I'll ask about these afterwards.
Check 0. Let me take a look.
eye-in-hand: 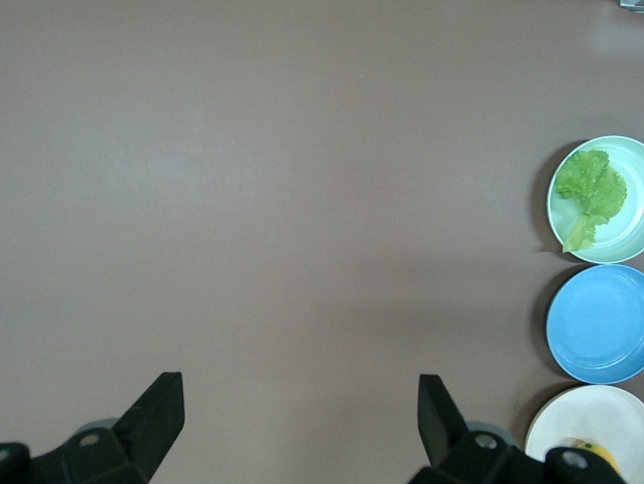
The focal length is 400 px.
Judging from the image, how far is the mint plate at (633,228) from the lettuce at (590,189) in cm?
10.6 cm
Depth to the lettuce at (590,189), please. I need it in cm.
61.4 cm
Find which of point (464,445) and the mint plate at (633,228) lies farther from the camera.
The mint plate at (633,228)
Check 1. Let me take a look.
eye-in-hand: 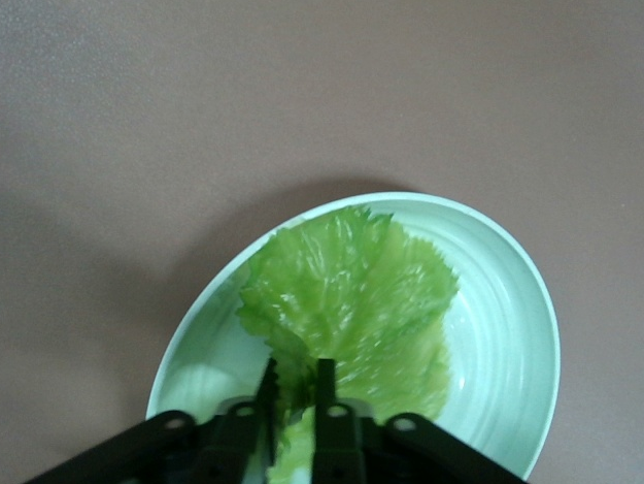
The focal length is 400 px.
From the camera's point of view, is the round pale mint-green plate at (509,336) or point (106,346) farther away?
The round pale mint-green plate at (509,336)
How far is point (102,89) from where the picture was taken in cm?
14.9 cm
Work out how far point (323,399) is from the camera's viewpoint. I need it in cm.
12.8 cm
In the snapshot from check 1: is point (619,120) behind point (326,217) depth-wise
Yes
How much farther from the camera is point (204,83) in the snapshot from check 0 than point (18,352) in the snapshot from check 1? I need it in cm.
45.1 cm
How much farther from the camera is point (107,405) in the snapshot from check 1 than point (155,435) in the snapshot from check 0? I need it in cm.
3.9 cm
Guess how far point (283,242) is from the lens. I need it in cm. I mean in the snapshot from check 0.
62.8 cm
